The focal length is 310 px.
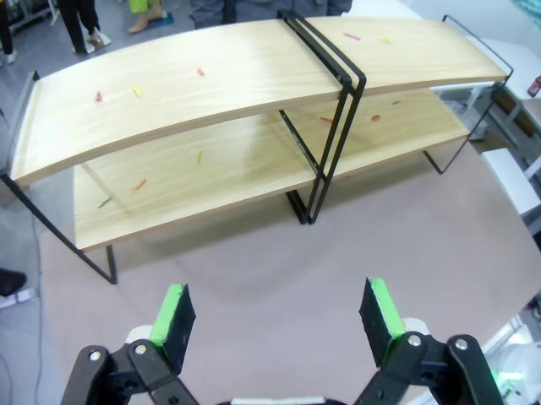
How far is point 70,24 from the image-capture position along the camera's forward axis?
5.545 feet

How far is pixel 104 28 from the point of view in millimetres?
2309

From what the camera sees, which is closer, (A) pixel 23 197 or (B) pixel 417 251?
(A) pixel 23 197

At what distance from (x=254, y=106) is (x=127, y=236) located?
0.274 meters

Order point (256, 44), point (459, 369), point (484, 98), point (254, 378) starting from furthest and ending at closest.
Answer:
point (484, 98) → point (254, 378) → point (256, 44) → point (459, 369)

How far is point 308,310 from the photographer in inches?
21.33

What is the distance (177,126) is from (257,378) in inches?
16.74

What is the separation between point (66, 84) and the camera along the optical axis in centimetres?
33.2

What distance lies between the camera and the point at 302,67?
0.355 metres

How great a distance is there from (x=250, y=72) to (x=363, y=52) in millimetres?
172

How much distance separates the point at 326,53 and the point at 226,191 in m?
0.252

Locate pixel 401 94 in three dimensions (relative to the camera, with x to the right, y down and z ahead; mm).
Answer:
(302, -258, 628)

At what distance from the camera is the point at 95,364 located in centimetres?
7.8

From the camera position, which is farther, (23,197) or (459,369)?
(23,197)

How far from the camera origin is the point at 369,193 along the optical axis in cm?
67.8

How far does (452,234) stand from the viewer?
0.637 m

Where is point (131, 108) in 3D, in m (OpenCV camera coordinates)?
(-0.156, -0.111, 0.308)

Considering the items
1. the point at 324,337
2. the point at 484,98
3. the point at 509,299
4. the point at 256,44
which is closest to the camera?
the point at 256,44

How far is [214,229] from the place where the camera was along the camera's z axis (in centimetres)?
61.3

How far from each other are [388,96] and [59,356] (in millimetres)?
884

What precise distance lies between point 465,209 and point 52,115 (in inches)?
33.98

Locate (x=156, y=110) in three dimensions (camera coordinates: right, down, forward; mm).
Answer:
(-123, -104, 306)

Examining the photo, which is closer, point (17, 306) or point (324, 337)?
point (324, 337)
